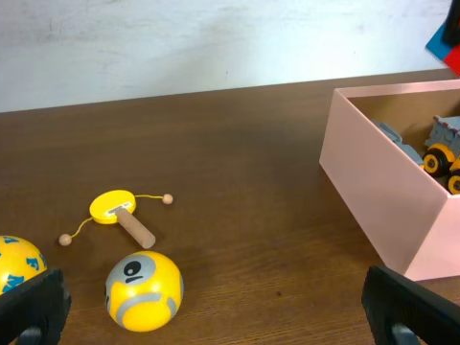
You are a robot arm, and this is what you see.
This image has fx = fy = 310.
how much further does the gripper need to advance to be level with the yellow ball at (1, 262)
101 mm
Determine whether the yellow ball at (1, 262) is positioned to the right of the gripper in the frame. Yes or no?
No
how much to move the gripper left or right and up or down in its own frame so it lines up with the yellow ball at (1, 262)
Left: 157 mm, then down: 84 mm
